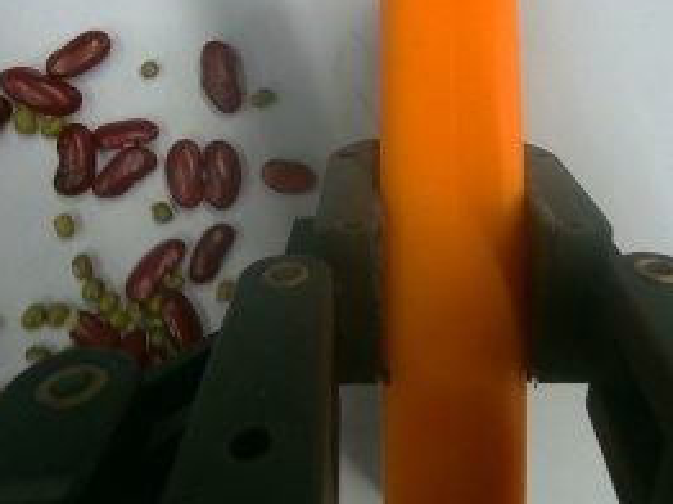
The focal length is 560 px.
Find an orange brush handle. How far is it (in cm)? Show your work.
Location: (453, 104)
Edges: (384, 196), (522, 194)
Span in the image = sqrt((522 - 384)^2 + (196 - 194)^2) = 138 px
Physical span ≈ 1.8 cm
Depth = focal length * physical span / span in the image = 560 * 1.8 / 138 = 7.3 cm
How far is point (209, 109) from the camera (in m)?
0.139
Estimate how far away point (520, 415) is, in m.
0.078
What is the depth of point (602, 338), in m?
0.073
